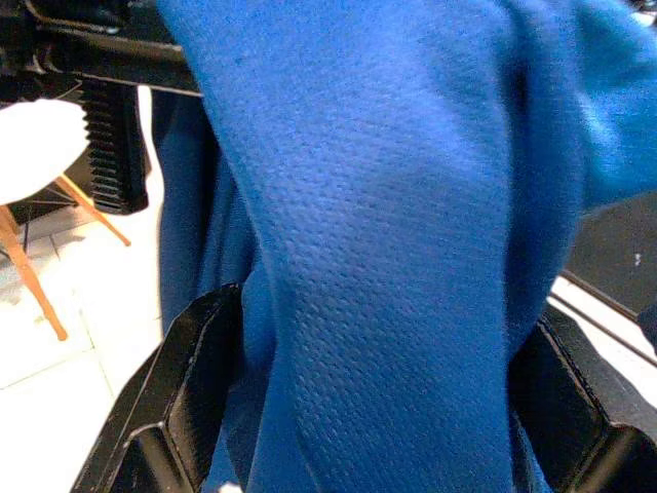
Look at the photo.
Query: The point at column 465, row 20 — depth? Give it in centimetres. Leave out the unit.
Result: 6.5
Query: If you measured from the camera, would the point at column 358, row 228 or the point at column 126, row 153 be closer?
Result: point at column 358, row 228
Query: Give me the direct distance from the point at column 358, row 148 to the point at column 525, row 70. Give it in centimetres. Leave out the unit.
Result: 3.2
